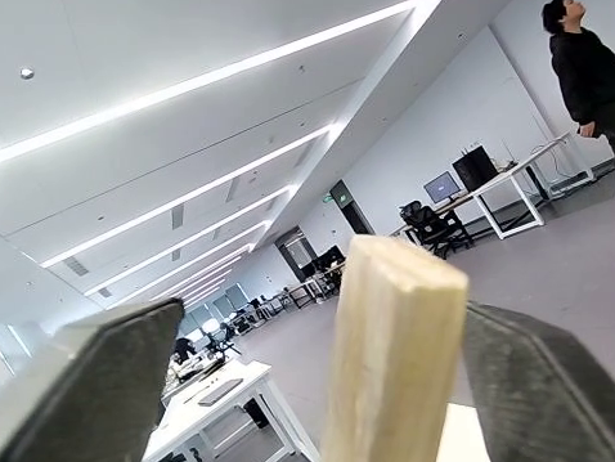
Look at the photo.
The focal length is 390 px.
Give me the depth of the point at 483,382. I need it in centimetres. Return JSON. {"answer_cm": 7.7}
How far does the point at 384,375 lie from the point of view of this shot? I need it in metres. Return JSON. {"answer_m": 0.065}
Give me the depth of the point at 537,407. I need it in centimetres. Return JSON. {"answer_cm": 6.1}
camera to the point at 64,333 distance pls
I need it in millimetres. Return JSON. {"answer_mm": 71}
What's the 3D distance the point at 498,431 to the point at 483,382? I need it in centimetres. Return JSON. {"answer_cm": 1.0}
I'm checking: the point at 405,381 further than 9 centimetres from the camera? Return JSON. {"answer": false}
